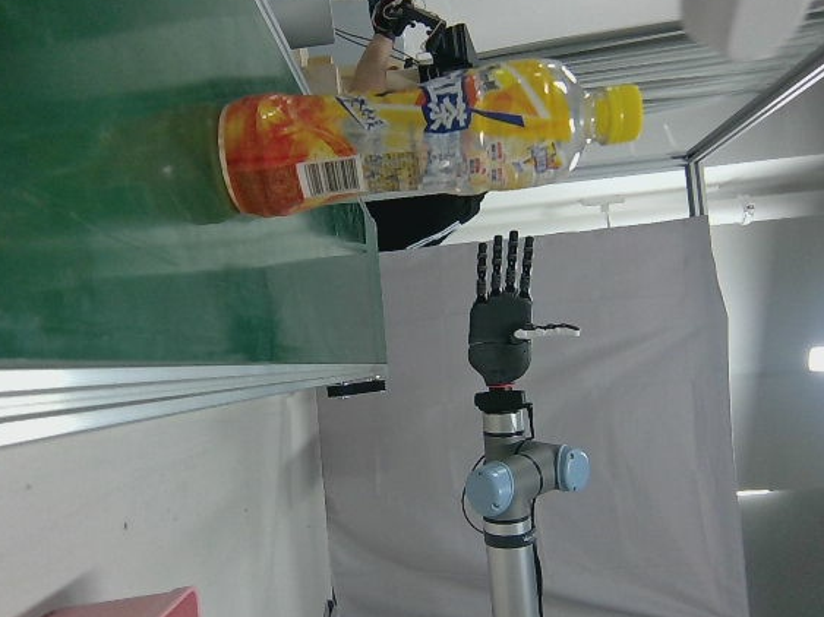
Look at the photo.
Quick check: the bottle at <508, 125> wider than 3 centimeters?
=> yes
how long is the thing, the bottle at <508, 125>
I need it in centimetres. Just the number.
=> 22.7
